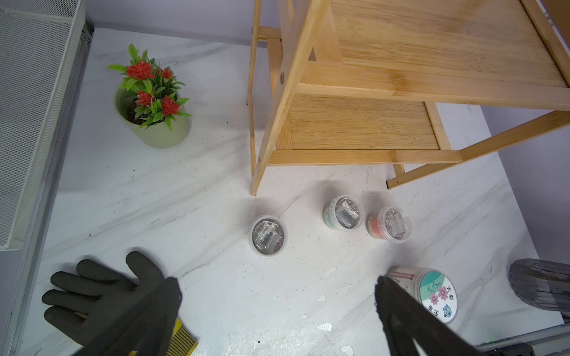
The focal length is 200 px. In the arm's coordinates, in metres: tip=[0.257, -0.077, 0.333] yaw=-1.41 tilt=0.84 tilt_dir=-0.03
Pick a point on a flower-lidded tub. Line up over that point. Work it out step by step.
Flower-lidded tub: at (426, 283)
Where the gripper would land: (246, 263)
Offset right in the picture ≈ 0.315 m
Offset up in the picture ≈ -0.032 m
Picture right, in the arm's axes = (cos(yaw), sin(yaw)) = (cos(-1.41), sin(-1.41)) = (0.160, -0.987)
Picture up, in the arm's axes = (-sin(yaw), cos(yaw)) = (0.987, 0.160)
Move = offset right × picture right + offset up × picture up = 0.315 × (0.160, -0.987) + (-0.032) × (0.987, 0.160) = (0.019, -0.316) m
Goal = tip + move = (0.257, -0.077) + (0.019, -0.316) = (0.276, -0.393) m
Distance to move = √(0.019² + (-0.316)²) = 0.317 m
Already lined up (within 0.02 m)? 0.317 ≥ 0.02, so no
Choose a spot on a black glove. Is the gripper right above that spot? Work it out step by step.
Black glove: at (99, 294)
Where the gripper would land: (246, 263)
Offset right in the picture ≈ -0.226 m
Offset up in the picture ≈ -0.040 m
Picture right, in the arm's axes = (cos(yaw), sin(yaw)) = (cos(-1.41), sin(-1.41)) = (0.160, -0.987)
Picture up, in the arm's axes = (-sin(yaw), cos(yaw)) = (0.987, 0.160)
Move = offset right × picture right + offset up × picture up = -0.226 × (0.160, -0.987) + (-0.040) × (0.987, 0.160) = (-0.076, 0.217) m
Goal = tip + move = (0.257, -0.077) + (-0.076, 0.217) = (0.181, 0.140) m
Distance to move = √((-0.076)² + 0.217²) = 0.230 m
Lined up (within 0.02 m)? 0.230 ≥ 0.02, so no
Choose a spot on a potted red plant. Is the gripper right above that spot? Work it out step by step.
Potted red plant: at (149, 103)
Where the gripper would land: (246, 263)
Offset right in the picture ≈ -0.169 m
Offset up in the picture ≈ 0.224 m
Picture right, in the arm's axes = (cos(yaw), sin(yaw)) = (cos(-1.41), sin(-1.41)) = (0.160, -0.987)
Picture up, in the arm's axes = (-sin(yaw), cos(yaw)) = (0.987, 0.160)
Move = offset right × picture right + offset up × picture up = -0.169 × (0.160, -0.987) + 0.224 × (0.987, 0.160) = (0.194, 0.203) m
Goal = tip + move = (0.257, -0.077) + (0.194, 0.203) = (0.451, 0.126) m
Distance to move = √(0.194² + 0.203²) = 0.281 m
Lined up (within 0.02 m)? 0.281 ≥ 0.02, so no
